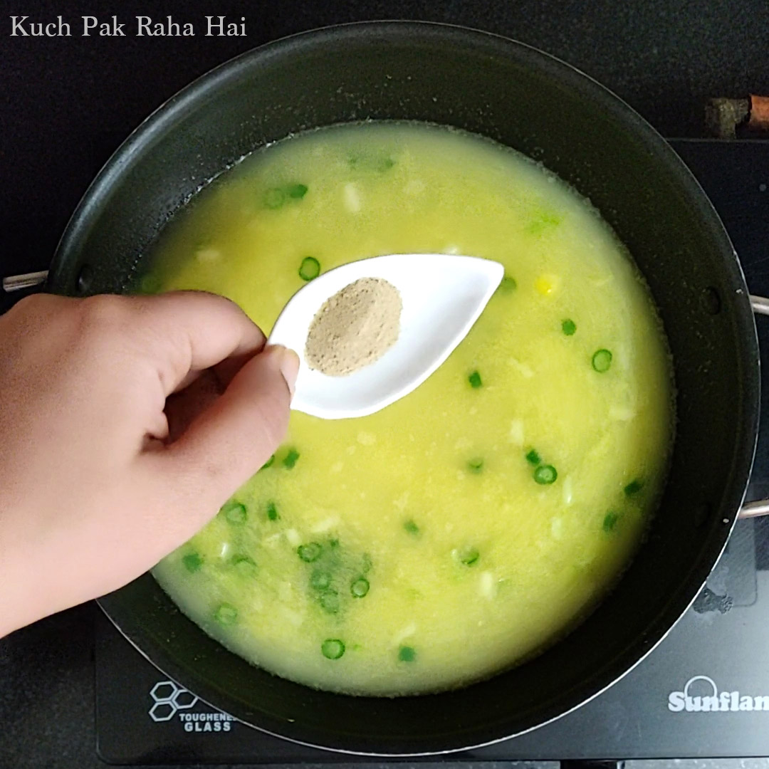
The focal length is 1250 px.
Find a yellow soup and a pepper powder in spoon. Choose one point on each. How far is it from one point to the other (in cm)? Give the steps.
Yellow soup: at (451, 453), depth: about 48.3 cm
Pepper powder in spoon: at (354, 327), depth: about 45.9 cm
Offset across the image: about 6.0 cm
Depth offset = 48.3 - 45.9 = 2.4 cm
Straight-line distance = sqrt(offset across the image^2 + depth offset^2) = sqrt(6.0^2 + 2.4^2) = 6.5 cm
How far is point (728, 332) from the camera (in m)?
0.450
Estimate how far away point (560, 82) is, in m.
0.453
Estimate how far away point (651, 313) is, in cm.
50.1
